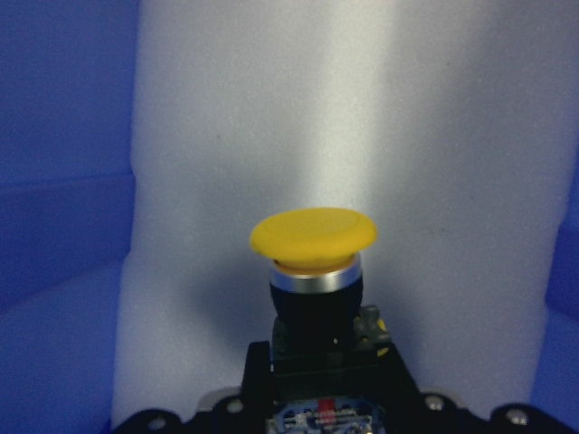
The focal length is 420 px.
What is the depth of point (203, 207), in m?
0.171
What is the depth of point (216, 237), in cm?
17.2
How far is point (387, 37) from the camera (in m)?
0.161
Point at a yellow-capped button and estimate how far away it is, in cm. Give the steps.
Position in the image: (310, 239)
Edges: (250, 239), (374, 239)
Size in pixels = 374 - 250 = 124 px
Real size ≈ 4.1 cm
Distance = focal length × real size / size in pixels = 420 × 4.1 / 124 = 13.9 cm
